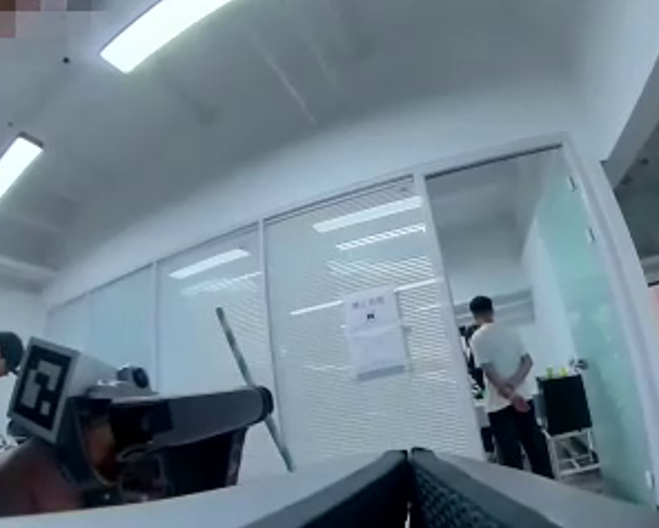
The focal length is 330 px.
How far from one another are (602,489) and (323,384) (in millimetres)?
2259

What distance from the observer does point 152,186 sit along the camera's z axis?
304.8 cm

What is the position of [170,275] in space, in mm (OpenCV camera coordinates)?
(-1247, 78, 2632)

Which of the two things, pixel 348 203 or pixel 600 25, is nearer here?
pixel 600 25

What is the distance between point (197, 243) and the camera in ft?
8.353

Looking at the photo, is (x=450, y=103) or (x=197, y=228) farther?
(x=197, y=228)

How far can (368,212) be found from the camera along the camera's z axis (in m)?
2.025

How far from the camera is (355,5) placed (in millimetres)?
2017

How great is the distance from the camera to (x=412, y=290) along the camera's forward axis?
1787 millimetres

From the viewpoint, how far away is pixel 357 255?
6.508 ft

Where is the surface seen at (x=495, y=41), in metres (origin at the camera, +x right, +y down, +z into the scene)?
(1.072, -1.590, 1.926)

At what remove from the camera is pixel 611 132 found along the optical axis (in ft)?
4.363

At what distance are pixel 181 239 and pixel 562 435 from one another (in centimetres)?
348.6

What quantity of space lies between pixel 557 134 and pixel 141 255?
3270mm

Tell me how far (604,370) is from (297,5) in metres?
3.094

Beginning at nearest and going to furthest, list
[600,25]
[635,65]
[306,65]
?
1. [635,65]
2. [600,25]
3. [306,65]

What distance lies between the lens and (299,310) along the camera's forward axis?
205.6 cm

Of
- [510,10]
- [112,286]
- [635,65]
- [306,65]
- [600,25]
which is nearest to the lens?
[635,65]

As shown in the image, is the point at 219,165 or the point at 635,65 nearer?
the point at 635,65

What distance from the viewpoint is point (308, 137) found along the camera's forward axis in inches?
93.78

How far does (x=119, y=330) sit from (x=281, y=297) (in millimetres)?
1679

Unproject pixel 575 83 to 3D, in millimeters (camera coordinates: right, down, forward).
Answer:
(1443, -1157, 1580)

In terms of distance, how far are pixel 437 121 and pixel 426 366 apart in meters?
1.507
